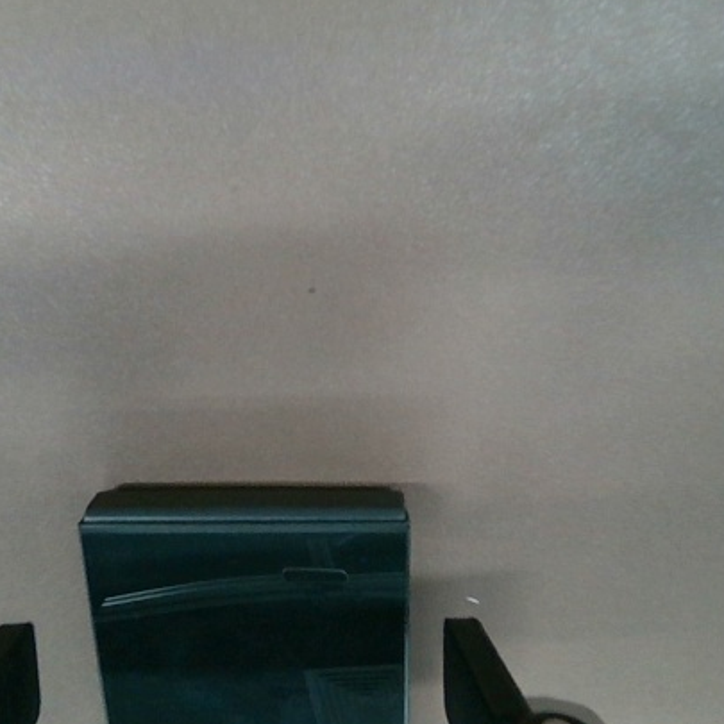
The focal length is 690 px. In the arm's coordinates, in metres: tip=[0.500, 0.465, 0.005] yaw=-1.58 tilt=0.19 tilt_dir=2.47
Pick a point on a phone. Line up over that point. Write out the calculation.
Phone: at (247, 648)
Spot straight below the gripper: (240, 633)
Gap right in the image ≈ 0.003 m
Gap up in the image ≈ 0.003 m
Image right, in the arm's axes = (cos(yaw), sin(yaw)) = (cos(-1.58), sin(-1.58)) = (-0.009, -1.000)
Image up, in the arm's axes = (-sin(yaw), cos(yaw)) = (1.000, -0.009)
Move = gap right × image right + gap up × image up = 0.003 × (-0.009, -1.000) + 0.003 × (1.000, -0.009) = (0.003, -0.003) m
Goal = tip + move = (0.500, 0.465) + (0.003, -0.003) = (0.503, 0.462) m
Length of the move = √(0.003² + (-0.003)²) = 0.004 m
Lined up before moving (within 0.02 m)? 0.004 < 0.02, so yes
